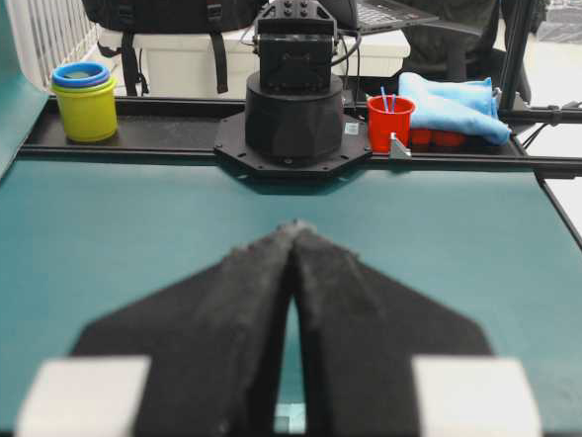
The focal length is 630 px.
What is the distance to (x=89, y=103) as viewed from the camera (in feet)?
2.738

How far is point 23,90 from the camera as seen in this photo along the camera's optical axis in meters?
0.836

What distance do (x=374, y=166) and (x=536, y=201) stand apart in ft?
0.685

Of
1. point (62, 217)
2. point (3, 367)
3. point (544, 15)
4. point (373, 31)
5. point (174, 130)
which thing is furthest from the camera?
point (544, 15)

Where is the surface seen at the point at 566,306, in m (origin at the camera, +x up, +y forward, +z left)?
(-0.083, 0.586, -0.258)

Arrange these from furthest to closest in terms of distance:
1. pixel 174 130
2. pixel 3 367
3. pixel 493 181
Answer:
pixel 174 130, pixel 493 181, pixel 3 367

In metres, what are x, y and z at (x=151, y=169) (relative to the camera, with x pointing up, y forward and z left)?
(0.065, 0.835, 0.185)

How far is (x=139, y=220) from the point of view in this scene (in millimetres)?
715

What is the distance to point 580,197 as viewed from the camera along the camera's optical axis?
0.798 meters

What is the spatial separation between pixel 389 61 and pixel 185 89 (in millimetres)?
463

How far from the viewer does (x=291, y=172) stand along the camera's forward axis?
30.17 inches

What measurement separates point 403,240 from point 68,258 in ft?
1.163

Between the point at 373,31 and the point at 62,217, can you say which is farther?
the point at 373,31

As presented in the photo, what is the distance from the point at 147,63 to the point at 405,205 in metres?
0.855

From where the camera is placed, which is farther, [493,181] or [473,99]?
[473,99]

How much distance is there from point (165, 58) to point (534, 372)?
1.113m

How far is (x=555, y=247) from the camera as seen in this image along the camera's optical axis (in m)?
0.678

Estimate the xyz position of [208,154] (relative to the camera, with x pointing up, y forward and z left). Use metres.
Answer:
(0.086, 0.849, 0.111)

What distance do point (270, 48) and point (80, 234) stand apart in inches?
11.37

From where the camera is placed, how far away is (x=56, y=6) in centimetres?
188.4

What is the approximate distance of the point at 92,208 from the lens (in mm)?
740

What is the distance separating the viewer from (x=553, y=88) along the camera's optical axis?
2695 millimetres
